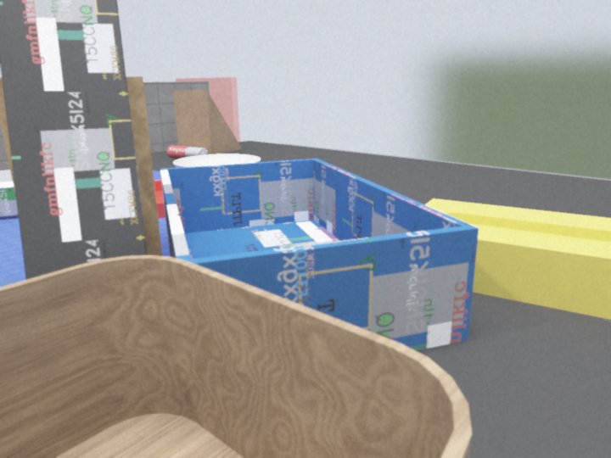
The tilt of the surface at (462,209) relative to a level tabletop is 1°.
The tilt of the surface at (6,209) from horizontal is 90°.
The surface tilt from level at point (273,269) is 90°.
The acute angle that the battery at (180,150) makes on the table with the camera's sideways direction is 30°.
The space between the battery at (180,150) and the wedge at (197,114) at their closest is 3.6 cm.
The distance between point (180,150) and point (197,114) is 7.9 cm.
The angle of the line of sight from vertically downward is 73°.
